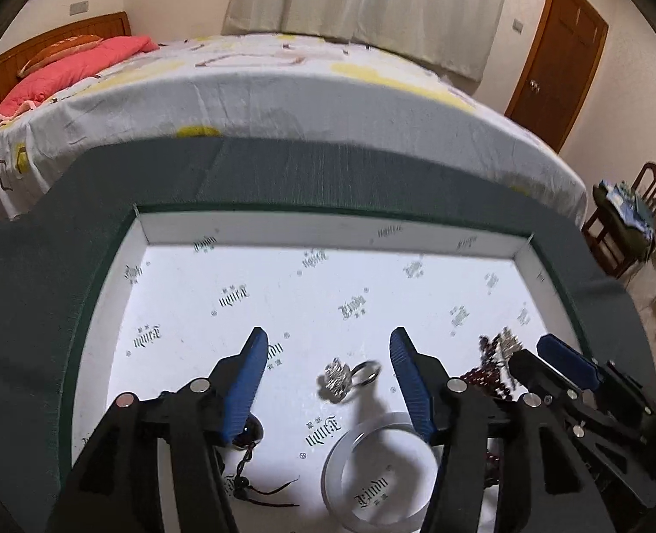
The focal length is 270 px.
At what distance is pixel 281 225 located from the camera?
0.170 m

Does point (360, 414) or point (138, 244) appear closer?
point (360, 414)

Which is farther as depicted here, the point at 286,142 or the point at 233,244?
the point at 286,142

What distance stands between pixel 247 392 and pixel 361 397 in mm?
66

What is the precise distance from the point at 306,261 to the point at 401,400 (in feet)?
0.345

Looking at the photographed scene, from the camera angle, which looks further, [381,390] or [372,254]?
[372,254]

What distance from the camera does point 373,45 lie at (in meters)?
1.192

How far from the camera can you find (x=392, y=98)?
32.4cm

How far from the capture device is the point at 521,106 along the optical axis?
4.611 feet

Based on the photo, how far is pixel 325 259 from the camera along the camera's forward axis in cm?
18.1

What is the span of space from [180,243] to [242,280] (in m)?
0.056

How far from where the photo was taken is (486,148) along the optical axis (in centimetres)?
35.9

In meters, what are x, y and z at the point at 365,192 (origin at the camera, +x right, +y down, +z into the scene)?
(0.040, -0.079, 0.275)

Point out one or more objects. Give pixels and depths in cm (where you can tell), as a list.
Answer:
- wooden chair (611, 234)
- white bangle (375, 473)
- silver crystal ring (345, 377)
- dark corded pendant (247, 439): 10.2 cm
- bed (286, 95): 31.9 cm
- shallow box (138, 264): 15.0 cm

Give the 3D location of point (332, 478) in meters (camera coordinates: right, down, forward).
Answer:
(0.002, 0.096, 0.094)

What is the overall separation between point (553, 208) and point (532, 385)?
1.780 feet

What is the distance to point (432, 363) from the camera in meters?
0.088

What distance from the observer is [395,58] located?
104.6 centimetres
